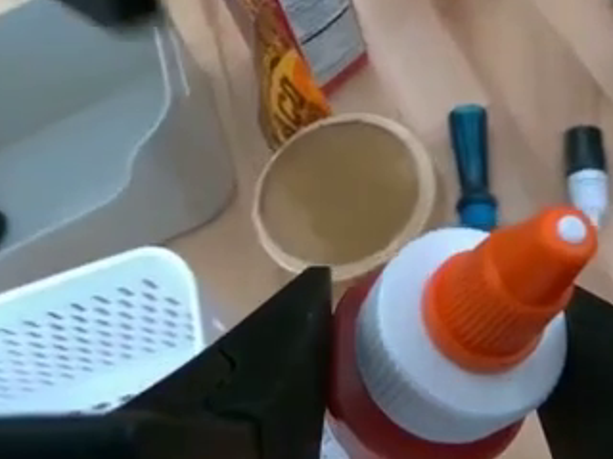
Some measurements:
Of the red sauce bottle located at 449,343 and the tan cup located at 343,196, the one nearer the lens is the red sauce bottle.
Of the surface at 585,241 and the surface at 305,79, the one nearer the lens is the surface at 585,241.
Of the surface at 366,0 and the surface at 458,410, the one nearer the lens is the surface at 458,410.
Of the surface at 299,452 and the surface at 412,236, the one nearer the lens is the surface at 299,452.
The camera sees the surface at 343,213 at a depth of 7.7in.
